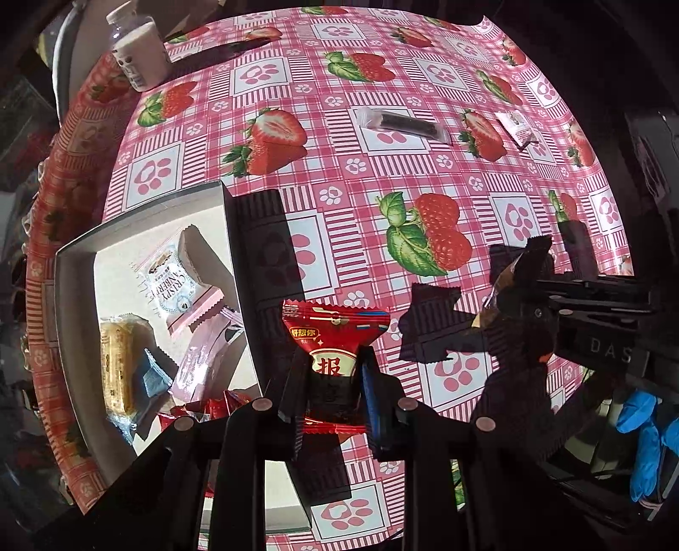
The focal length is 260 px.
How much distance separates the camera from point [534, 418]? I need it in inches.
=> I'd estimate 8.1 inches.
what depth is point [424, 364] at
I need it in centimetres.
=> Point [424, 364] sits about 20.5 centimetres away.
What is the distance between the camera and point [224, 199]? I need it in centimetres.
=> The camera is 17.2 centimetres from point [224, 199].
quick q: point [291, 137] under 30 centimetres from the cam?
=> yes
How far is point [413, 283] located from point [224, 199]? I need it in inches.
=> Approximately 6.5 inches.
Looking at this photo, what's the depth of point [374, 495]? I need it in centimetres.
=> Its depth is about 18.4 centimetres.
